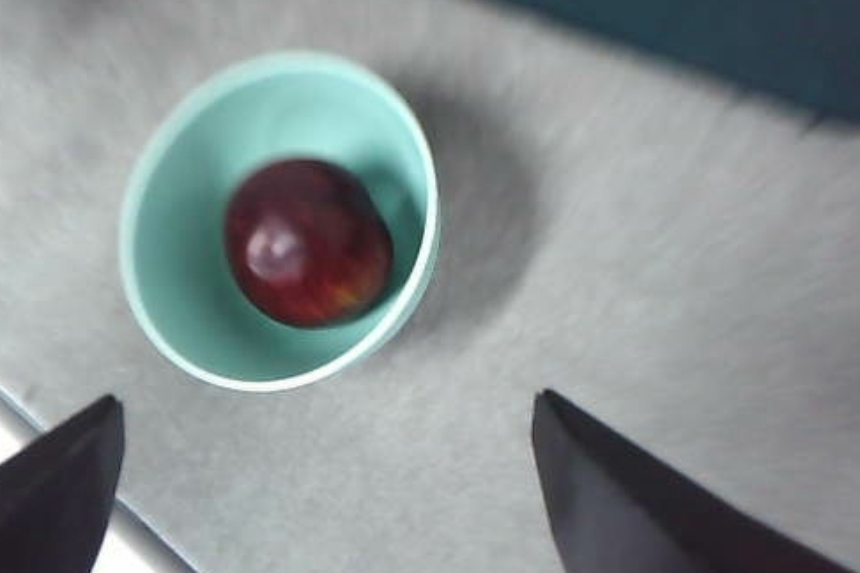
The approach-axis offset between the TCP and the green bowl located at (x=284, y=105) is 21 centimetres.
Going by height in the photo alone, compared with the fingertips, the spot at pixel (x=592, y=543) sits lower.
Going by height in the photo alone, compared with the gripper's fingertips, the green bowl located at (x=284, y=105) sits higher.
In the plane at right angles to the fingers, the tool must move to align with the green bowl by 2 centimetres to the left and 0 centimetres up.
